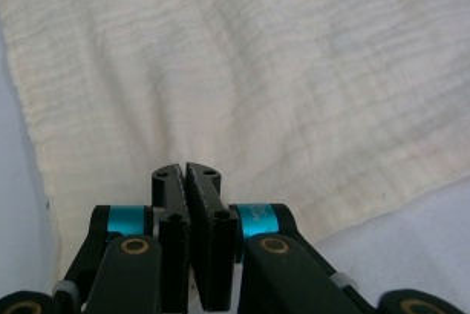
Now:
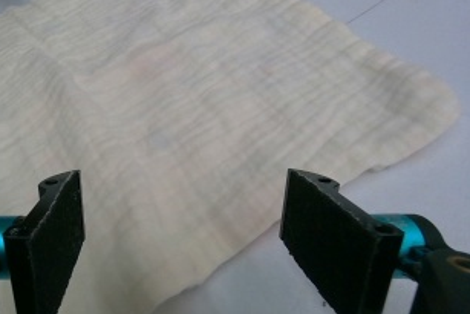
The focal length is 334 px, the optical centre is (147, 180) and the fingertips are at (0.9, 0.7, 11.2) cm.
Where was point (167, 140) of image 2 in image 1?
[356, 43]
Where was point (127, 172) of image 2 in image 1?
[305, 71]
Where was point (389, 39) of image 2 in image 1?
out of view
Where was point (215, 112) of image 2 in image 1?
[422, 22]
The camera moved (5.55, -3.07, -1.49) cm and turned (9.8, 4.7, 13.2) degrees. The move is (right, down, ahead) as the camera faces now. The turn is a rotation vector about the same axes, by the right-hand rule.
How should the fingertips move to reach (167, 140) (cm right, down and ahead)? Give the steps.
In image 1: (356, 43)
Lens distortion: small
Without the rotation = (356, 43) rotated by (-9.8, -4.7, -13.2) degrees = (282, 74)
Shift in x = 282 - 167 = 115 px
Pixels from centre = 282 - 147 = 135 px
Depth = (focal length * move right - pixels from centre * move ahead) / shift = (334 * 5.55 - 135 * (-1.49)) / 115 = (1853.7 - (-201.15)) / 115 = 2054.85 / 115 = 17.9 cm
Right of the camera = (x - centre x) * depth / focal length = (167 - 147) * 17.9 / 334 = 1.1 cm
Down from the camera = (y - centre y) * depth / focal length = (140 - 180) * 17.9 / 334 = -2.1 cm
From the fingertips = (right, down, depth) - fingertips = (1.1, -2.1, 17.9) - (0.9, 0.7, 11.2) = (0.2, -2.8, 6.7) cm
Between the fingers? no
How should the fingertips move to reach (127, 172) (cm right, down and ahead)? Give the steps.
In image 1: (305, 71)
Lens distortion: small
Without the rotation = (305, 71) rotated by (-9.8, -4.7, -13.2) degrees = (246, 106)
Shift in x = 246 - 127 = 119 px
Pixels from centre = 246 - 147 = 99 px
Depth = (focal length * move right - pixels from centre * move ahead) / shift = (334 * 5.55 - 99 * (-1.49)) / 119 = (1853.7 - (-147.51)) / 119 = 2001.21 / 119 = 16.8 cm
Right of the camera = (x - centre x) * depth / focal length = (127 - 147) * 16.8 / 334 = -1.0 cm
Down from the camera = (y - centre y) * depth / focal length = (172 - 180) * 16.8 / 334 = -0.4 cm
From the fingertips = (right, down, depth) - fingertips = (-1.0, -0.4, 16.8) - (0.9, 0.7, 11.2) = (-1.9, -1.1, 5.6) cm
Between the fingers? no
